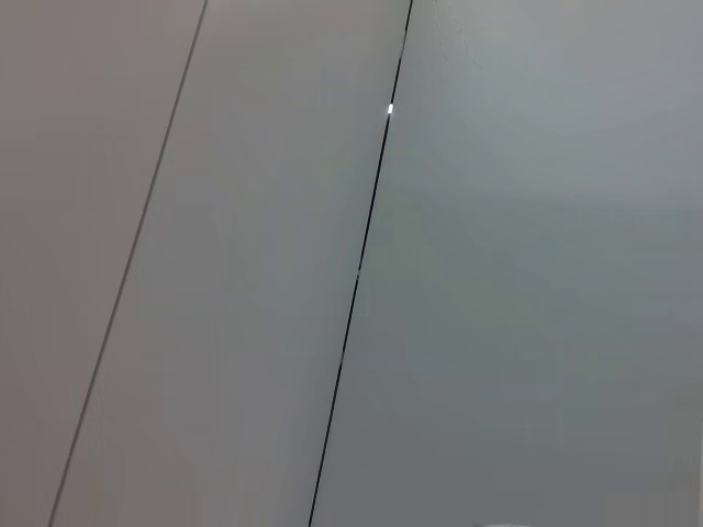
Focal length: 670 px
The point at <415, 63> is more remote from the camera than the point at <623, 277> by 0.19 metres.
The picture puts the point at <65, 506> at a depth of 0.43 metres.
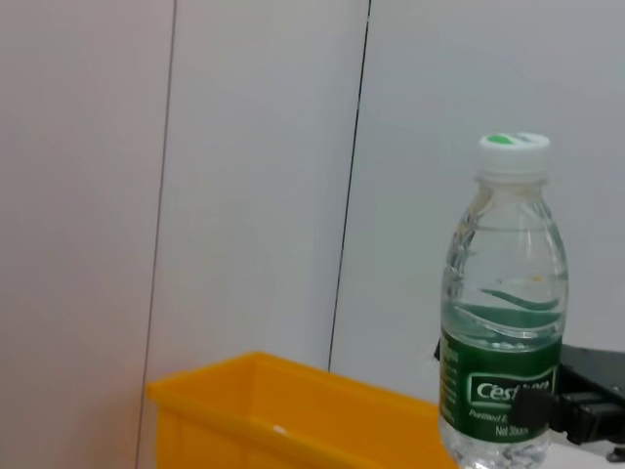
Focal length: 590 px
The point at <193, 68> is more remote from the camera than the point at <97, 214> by 0.07 metres.
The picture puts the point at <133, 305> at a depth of 0.49 metres.
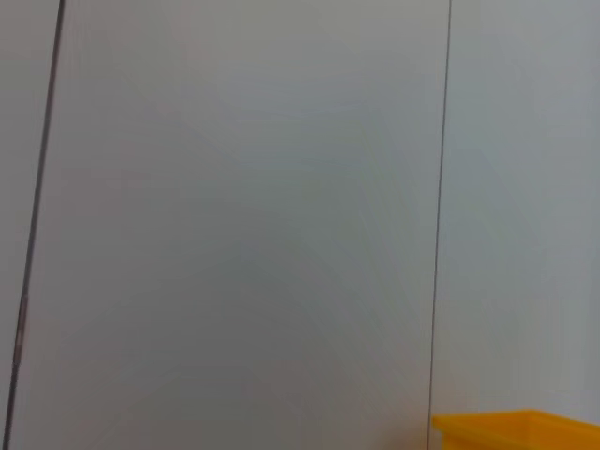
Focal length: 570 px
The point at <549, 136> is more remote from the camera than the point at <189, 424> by 0.30 metres.
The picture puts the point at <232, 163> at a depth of 0.47 metres.
